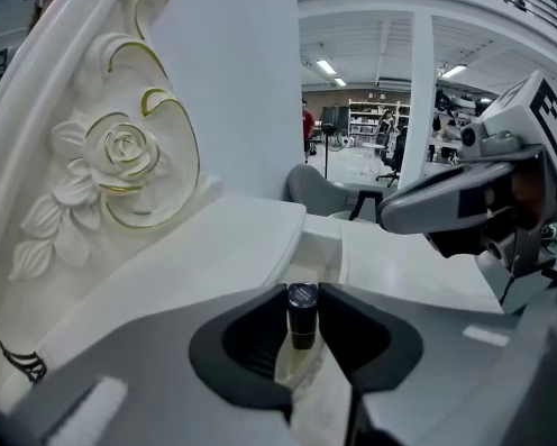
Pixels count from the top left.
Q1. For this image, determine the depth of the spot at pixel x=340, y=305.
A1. 7.9 centimetres.

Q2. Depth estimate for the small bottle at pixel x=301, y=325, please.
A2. 10.1 centimetres.

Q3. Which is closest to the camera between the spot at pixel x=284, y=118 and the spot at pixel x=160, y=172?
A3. The spot at pixel x=160, y=172.

